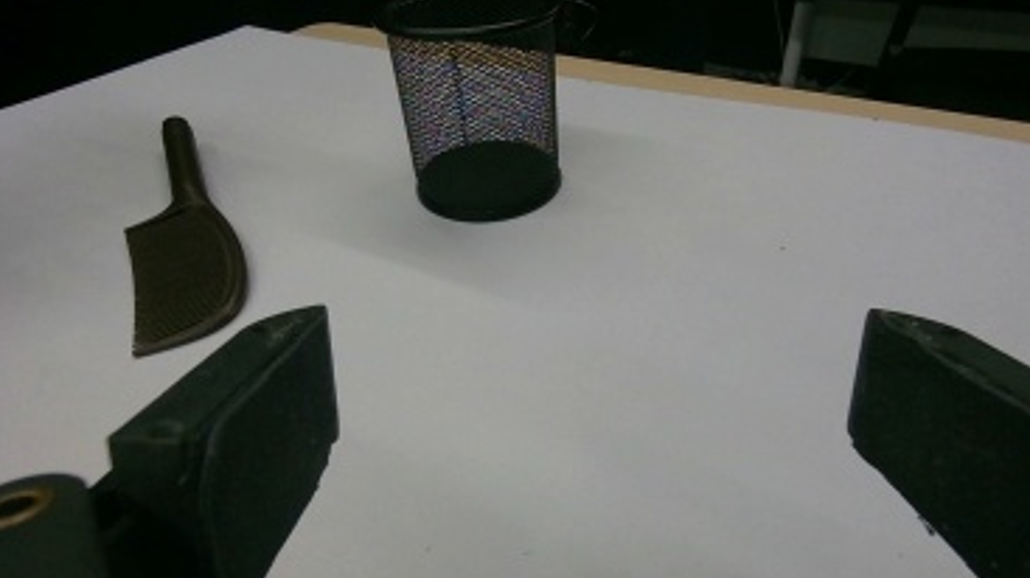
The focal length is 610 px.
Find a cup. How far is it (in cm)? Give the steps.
Position in the image: (458, 71)
Edge pixels: (402, 101), (554, 101)
Size in pixels = 554 - 402 = 152 px
Physical size ~ 7.4 cm
Distance from the camera = focal length * physical size / size in pixels = 610 * 7.4 / 152 = 29.7 cm
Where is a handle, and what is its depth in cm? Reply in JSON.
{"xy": [189, 192], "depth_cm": 34.0}
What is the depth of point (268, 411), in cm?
7.4
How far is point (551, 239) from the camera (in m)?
0.31
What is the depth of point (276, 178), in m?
0.37
